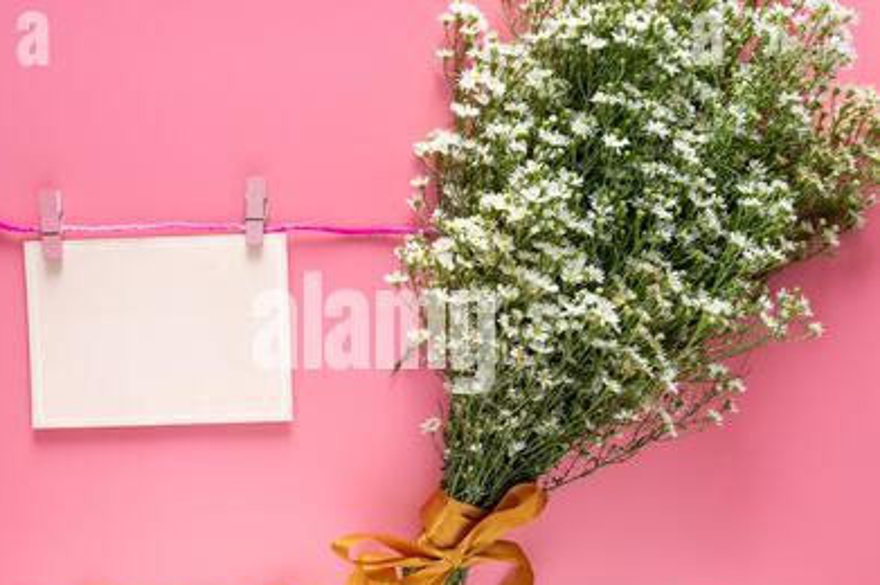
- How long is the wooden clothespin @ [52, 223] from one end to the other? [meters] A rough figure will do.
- Probably 0.04 metres.
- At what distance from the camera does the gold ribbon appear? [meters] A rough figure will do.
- About 0.73 metres.
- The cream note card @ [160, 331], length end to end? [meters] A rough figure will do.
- Somewhere around 0.14 metres.
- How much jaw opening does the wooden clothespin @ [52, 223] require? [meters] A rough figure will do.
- roughly 0.01 metres
